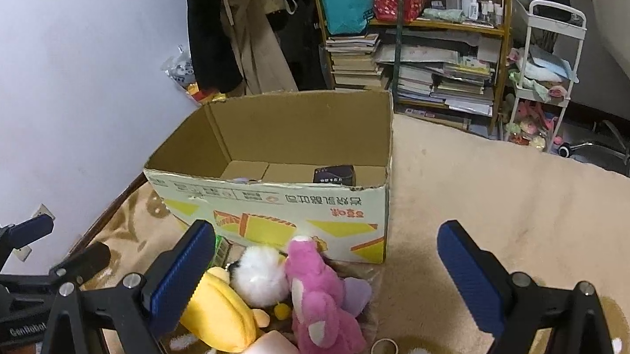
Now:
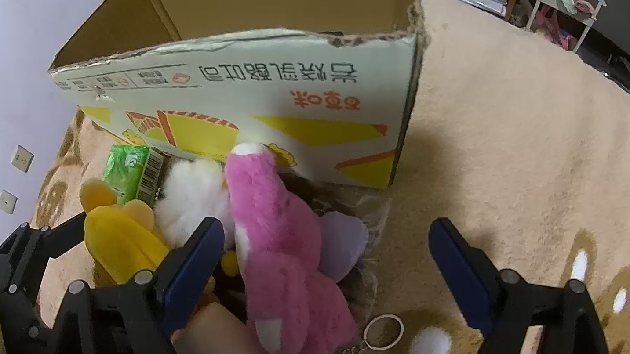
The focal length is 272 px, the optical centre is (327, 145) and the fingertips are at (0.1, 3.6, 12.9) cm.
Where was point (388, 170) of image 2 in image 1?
[381, 251]
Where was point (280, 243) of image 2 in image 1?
[322, 287]
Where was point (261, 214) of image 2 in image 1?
[311, 272]
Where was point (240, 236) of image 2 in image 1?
[297, 284]
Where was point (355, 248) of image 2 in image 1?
[364, 296]
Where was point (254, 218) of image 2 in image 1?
[307, 274]
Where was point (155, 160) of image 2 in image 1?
[224, 245]
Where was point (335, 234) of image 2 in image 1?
[351, 289]
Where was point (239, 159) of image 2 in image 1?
[298, 243]
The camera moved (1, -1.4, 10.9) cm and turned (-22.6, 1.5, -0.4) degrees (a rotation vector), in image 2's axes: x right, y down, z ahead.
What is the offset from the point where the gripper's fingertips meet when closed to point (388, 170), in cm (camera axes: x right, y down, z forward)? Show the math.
In image 1: (381, 251)
Lens distortion: too large to triangulate
Depth by eye ≈ 13.8 cm
Right of the camera = (x - centre x) · depth / focal length = (388 - 327) · 13.8 / 272 = 3.1 cm
Down from the camera = (y - centre y) · depth / focal length = (170 - 145) · 13.8 / 272 = 1.3 cm
From the fingertips = (right, down, depth) - fingertips = (3.1, 1.3, 13.8) - (0.1, 3.6, 12.9) = (3.0, -2.3, 0.9) cm
Between the fingers? no
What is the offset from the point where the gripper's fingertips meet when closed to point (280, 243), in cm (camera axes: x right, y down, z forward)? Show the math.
In image 1: (322, 287)
Lens distortion: too large to triangulate
Depth by eye ≈ 11.1 cm
Right of the camera ≈ -2.0 cm
Down from the camera ≈ 4.3 cm
From the fingertips = (right, down, depth) - fingertips = (-2.0, 4.3, 11.1) - (0.1, 3.6, 12.9) = (-2.1, 0.7, -1.8) cm
Between the fingers? maybe
